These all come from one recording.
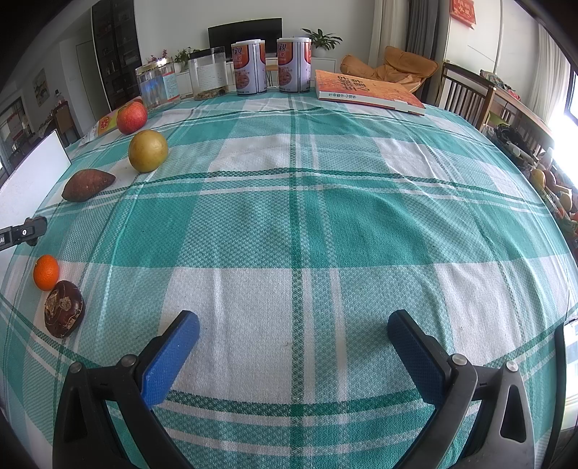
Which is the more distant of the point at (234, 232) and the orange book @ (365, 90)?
The orange book @ (365, 90)
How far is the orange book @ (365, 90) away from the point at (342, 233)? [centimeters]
About 33.8 centimeters
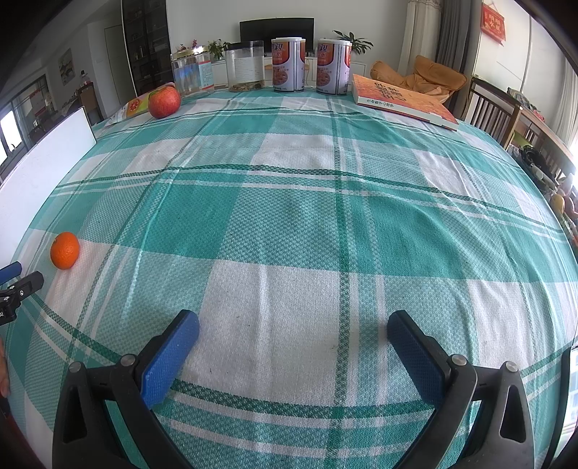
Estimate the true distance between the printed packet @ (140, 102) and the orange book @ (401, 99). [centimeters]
About 56.1 centimeters
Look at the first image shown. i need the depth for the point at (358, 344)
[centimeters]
About 10.3 centimeters
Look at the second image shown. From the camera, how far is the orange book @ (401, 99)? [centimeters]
About 30.3 centimeters
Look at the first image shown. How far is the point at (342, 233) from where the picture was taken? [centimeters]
About 14.5 centimeters
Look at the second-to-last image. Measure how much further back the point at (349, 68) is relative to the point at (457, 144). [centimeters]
About 104.7 centimeters
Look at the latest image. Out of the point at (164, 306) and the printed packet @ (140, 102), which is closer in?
The point at (164, 306)
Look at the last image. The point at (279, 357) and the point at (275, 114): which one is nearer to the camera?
The point at (279, 357)
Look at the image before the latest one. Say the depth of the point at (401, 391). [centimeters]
About 8.5 centimeters
